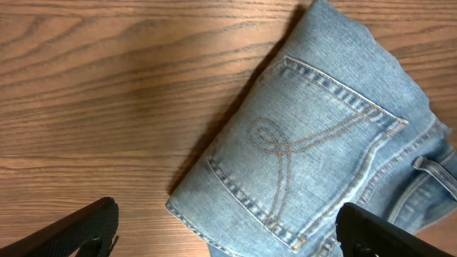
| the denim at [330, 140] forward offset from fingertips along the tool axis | 8.8 centimeters |
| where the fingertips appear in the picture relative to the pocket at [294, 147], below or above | Below |
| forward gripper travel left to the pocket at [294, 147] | 8.7 centimeters |
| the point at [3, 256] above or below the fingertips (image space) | Below |
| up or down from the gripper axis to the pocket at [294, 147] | Down |
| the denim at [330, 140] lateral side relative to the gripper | Right |
